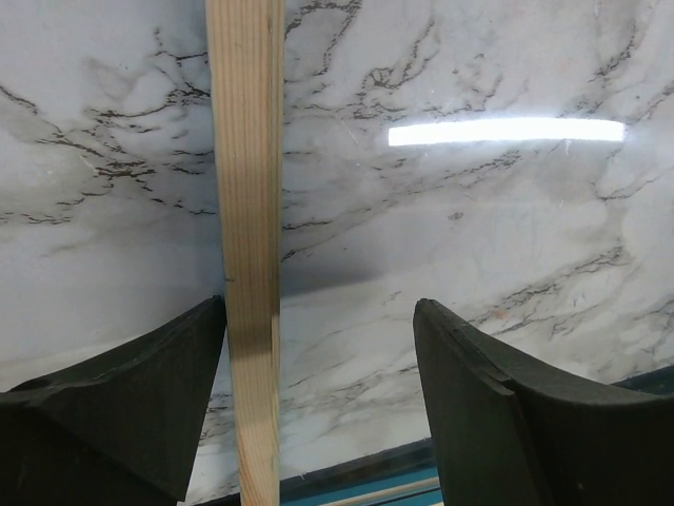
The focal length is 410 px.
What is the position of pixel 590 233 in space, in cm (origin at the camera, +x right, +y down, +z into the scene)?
(11.6, -1.1, 19.0)

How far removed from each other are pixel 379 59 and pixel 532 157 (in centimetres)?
7.4

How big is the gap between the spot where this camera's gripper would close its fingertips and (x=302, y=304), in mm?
16

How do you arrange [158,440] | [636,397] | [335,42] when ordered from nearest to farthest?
1. [636,397]
2. [158,440]
3. [335,42]

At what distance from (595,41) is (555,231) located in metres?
0.08

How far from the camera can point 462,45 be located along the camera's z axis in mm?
127

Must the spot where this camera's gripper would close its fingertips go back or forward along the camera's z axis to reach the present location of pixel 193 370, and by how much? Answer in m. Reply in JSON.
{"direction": "back", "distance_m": 0.033}

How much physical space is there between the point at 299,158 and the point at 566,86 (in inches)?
3.88

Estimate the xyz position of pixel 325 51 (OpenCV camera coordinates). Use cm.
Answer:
(-0.4, -5.9, 11.6)

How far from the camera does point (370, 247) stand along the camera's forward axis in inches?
6.20

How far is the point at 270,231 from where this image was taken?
12.3 cm

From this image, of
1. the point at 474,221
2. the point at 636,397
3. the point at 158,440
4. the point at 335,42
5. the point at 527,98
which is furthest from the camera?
the point at 474,221

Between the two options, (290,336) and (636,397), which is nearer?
(636,397)

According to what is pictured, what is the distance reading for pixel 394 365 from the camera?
0.20 metres

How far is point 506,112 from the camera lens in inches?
5.64

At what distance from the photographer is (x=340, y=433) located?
21.7cm

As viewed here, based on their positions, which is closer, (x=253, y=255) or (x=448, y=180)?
(x=253, y=255)

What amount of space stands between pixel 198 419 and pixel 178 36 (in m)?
0.10

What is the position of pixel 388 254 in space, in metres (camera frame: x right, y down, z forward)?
(0.019, -0.001, 0.162)

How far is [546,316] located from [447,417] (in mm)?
131

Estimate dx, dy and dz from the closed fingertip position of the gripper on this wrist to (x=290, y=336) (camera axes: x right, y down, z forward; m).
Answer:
(-0.014, 0.014, 0.021)

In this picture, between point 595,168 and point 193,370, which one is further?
point 595,168

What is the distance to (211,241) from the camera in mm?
137

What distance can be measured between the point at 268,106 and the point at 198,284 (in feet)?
0.23

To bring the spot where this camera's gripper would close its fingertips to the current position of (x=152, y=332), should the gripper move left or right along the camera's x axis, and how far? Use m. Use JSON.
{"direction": "left", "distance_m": 0.042}

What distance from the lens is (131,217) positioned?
12.5 cm

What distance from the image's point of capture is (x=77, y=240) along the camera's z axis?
0.12 metres
